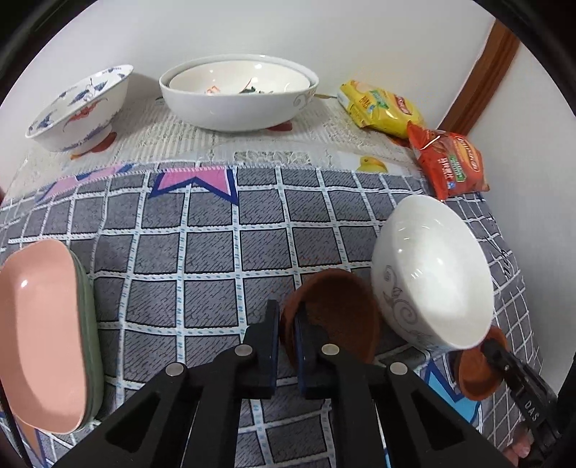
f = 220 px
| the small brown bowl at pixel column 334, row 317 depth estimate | 135 mm. |
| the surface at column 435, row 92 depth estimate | 367 mm. |
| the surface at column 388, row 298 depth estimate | 121 mm. |
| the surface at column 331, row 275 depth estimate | 123 mm. |
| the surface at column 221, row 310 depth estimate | 139 mm. |
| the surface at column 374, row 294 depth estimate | 138 mm. |
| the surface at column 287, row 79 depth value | 269 mm. |
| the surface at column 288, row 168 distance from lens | 214 mm. |
